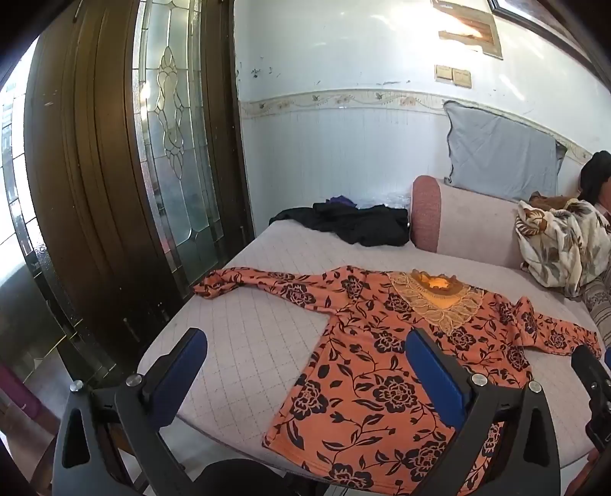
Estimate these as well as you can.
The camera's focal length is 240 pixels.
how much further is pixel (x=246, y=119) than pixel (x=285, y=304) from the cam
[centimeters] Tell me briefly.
By about 53.8 centimeters.
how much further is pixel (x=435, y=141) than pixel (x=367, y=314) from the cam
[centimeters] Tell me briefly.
By about 32.0 centimeters.
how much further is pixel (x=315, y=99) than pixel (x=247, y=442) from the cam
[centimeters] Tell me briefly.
By about 63.2 centimeters.
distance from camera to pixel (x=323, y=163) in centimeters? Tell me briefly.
The camera is 105.9 centimeters from pixel (x=323, y=163).
